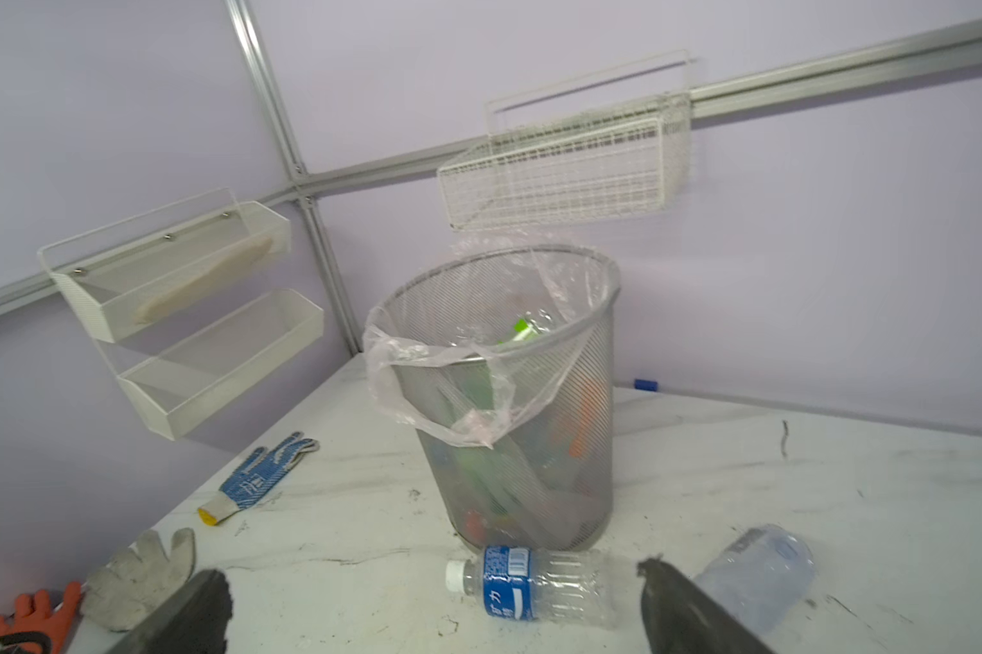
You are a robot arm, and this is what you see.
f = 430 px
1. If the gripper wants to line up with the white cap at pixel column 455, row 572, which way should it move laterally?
right
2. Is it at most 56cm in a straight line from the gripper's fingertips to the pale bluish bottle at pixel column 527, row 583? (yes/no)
Yes
